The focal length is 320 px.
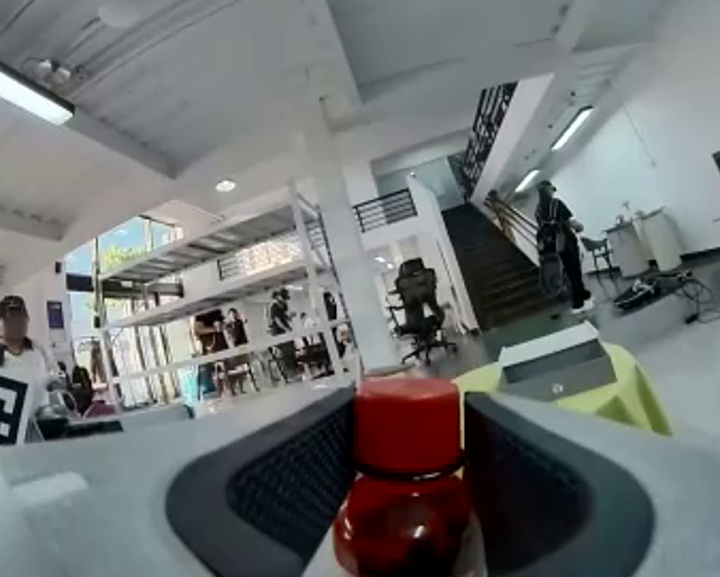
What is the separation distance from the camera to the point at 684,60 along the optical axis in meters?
1.644

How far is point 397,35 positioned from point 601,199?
4109mm

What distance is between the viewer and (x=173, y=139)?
2553mm

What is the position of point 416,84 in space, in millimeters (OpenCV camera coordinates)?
(440, -1741, 2373)

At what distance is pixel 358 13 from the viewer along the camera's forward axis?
1692 millimetres

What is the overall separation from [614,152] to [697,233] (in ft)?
5.358

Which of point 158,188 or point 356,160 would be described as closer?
point 158,188

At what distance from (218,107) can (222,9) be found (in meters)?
0.958

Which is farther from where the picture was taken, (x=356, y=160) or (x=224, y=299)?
(x=356, y=160)

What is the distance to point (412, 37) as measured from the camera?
78.07 inches

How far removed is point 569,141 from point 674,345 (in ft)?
12.448

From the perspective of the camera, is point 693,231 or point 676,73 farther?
point 693,231

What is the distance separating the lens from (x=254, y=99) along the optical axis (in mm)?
2352

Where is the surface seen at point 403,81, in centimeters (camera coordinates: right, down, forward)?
(33.0, -176.6, 239.3)

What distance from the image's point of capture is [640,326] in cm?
208.6

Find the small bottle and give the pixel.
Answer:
(405,563)

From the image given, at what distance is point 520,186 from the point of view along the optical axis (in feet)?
17.095

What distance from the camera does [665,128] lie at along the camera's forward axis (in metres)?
2.291
